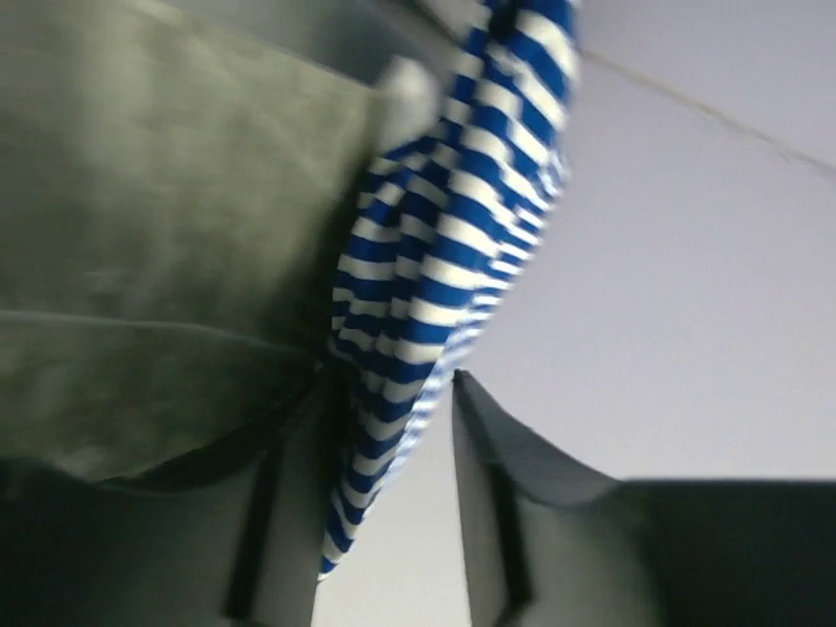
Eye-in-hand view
[request] Could you work out how far sideways the hand has to go to line up with the striped cloth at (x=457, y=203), in meters?
[reply] right 0.014
[request] Give me the range from the camera to the striped cloth. [meters]
[reply] 0.095
